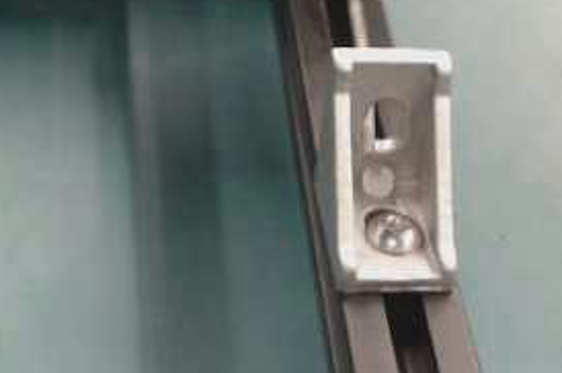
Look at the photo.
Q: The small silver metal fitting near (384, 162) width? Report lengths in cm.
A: 2cm.
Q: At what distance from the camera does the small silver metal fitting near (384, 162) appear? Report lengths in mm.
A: 213mm.
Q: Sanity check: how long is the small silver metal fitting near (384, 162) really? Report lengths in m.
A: 0.04m.
